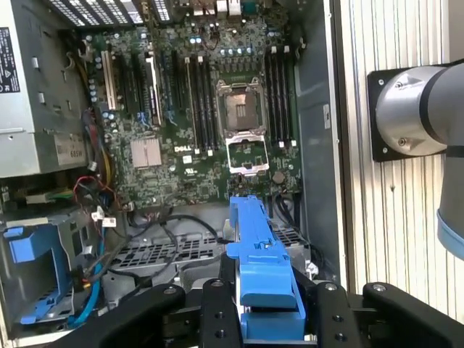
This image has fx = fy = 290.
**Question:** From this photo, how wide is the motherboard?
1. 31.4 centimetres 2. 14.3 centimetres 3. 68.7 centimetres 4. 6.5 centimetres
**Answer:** 1

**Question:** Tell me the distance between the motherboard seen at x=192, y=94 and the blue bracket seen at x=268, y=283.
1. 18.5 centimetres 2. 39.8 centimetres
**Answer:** 2

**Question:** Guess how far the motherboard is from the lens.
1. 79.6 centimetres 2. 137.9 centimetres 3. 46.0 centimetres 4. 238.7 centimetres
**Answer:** 3

